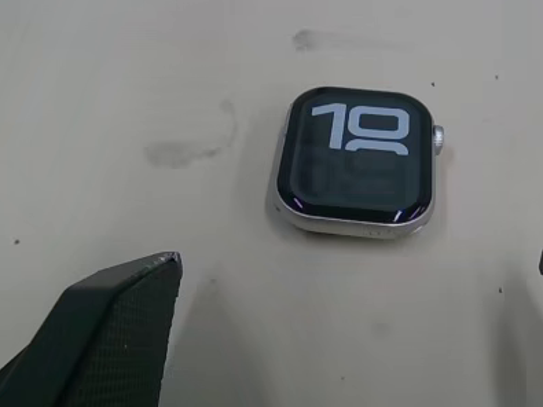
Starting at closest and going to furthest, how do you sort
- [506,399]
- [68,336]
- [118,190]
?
[68,336] → [506,399] → [118,190]

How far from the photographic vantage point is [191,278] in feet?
0.365

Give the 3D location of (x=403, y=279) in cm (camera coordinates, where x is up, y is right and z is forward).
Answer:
(-1.6, 2.7, 10.8)

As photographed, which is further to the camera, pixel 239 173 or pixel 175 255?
pixel 239 173

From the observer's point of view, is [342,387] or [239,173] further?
[239,173]

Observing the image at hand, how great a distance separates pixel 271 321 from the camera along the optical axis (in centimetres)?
10.5

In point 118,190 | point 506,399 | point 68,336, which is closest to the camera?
point 68,336

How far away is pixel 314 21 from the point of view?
0.503 ft

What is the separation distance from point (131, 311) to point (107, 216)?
0.047m

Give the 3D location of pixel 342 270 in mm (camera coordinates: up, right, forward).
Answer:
(-14, 15, 110)

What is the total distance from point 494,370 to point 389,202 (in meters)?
0.038

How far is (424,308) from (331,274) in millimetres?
20

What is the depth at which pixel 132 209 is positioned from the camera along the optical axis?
12.2 cm

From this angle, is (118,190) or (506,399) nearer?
(506,399)

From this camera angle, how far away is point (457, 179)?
12.0 cm

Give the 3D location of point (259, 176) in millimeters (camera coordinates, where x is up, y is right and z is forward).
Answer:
(6, -3, 124)

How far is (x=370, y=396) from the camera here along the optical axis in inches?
3.80

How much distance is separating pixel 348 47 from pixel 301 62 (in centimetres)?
1.4

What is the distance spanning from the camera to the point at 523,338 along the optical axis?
10.0 cm

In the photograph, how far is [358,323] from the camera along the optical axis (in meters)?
0.104

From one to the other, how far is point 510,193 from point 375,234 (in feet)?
0.110

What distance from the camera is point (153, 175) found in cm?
12.6
